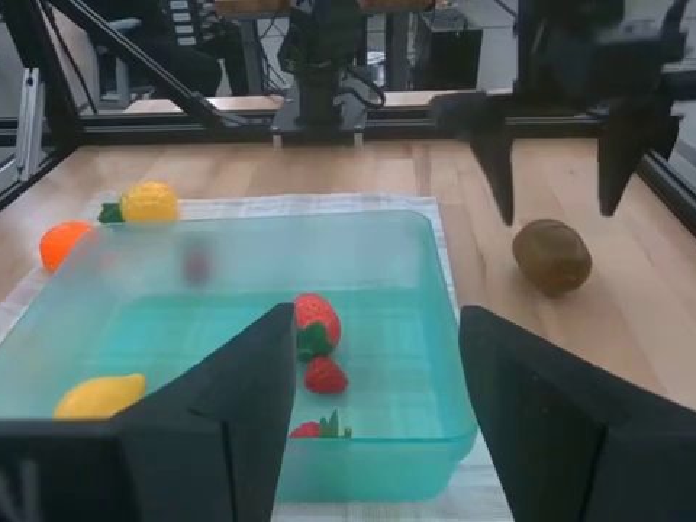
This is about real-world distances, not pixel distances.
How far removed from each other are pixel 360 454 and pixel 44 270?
0.350 metres

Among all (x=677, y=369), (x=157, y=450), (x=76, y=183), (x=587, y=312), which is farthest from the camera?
(x=76, y=183)

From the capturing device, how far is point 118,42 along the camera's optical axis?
1.865ft

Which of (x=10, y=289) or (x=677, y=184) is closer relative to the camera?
(x=10, y=289)

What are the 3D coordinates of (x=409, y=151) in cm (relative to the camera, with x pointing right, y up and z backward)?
(7.7, 13.9, -59.9)

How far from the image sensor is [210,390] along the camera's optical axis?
0.219 feet

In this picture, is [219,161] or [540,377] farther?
[219,161]

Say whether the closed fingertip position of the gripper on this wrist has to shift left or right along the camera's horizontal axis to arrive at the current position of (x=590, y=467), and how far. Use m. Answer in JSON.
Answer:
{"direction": "right", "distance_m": 0.026}

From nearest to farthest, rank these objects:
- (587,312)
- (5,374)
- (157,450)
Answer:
(157,450) → (5,374) → (587,312)

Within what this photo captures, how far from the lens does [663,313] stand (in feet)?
1.169

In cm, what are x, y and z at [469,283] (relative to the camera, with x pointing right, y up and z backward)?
(9.9, -1.8, -39.2)

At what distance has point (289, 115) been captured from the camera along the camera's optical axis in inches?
25.02

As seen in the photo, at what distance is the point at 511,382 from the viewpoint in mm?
82

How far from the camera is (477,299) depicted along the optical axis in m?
0.375

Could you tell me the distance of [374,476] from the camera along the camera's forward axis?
0.734ft

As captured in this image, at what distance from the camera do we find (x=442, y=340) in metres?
0.284

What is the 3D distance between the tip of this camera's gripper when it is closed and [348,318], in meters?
0.251

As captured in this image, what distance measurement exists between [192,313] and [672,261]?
400mm

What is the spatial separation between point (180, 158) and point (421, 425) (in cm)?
47.6

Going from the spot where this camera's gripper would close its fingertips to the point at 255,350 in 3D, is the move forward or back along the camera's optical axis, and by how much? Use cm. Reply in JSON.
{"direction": "back", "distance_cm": 2.9}

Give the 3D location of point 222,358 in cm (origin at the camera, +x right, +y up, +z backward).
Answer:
(-2.1, -1.6, -7.8)

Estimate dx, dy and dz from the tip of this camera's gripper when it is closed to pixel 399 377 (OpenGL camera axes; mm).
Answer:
(28, -59, -203)

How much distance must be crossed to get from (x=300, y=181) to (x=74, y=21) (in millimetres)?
349

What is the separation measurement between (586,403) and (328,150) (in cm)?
57.1

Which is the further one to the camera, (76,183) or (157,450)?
(76,183)

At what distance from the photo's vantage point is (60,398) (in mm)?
300

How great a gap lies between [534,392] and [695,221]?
0.458 meters
